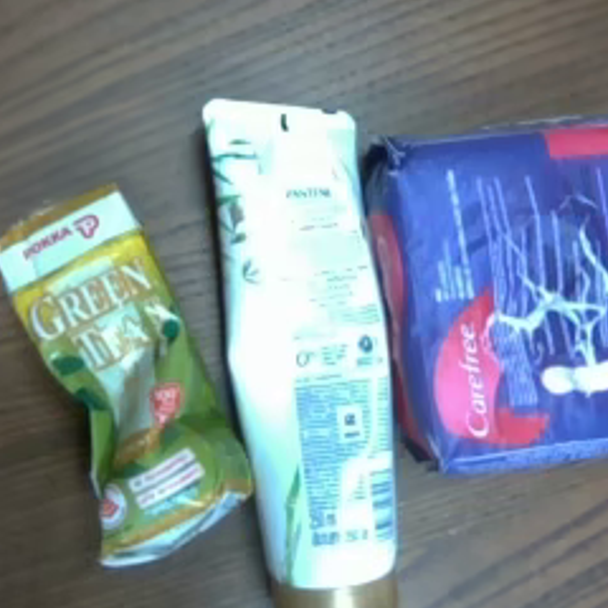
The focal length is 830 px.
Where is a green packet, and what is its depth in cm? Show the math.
Location: (92, 297)
Endpoints: (65, 204), (185, 540)
Size in the image = √((185 - 65)² + (540 - 204)²) = 357 px
Physical size ≈ 12.9 cm
Depth = focal length × physical size / size in the image = 830 × 12.9 / 357 = 30.0 cm
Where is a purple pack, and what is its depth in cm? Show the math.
Location: (553, 373)
Endpoints: (514, 131), (566, 459)
Size in the image = √((566 - 514)² + (459 - 131)²) = 332 px
Physical size ≈ 12.5 cm
Depth = focal length × physical size / size in the image = 830 × 12.5 / 332 = 31.2 cm
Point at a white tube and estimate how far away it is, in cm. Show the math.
Location: (305, 325)
Endpoints: (232, 377), (386, 361)
Size in the image = √((386 - 232)² + (377 - 361)²) = 155 px
Physical size ≈ 6.0 cm
Depth = focal length × physical size / size in the image = 830 × 6.0 / 155 = 32.1 cm
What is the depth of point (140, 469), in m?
0.279
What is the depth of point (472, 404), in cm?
30.2
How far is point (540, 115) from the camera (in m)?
0.382
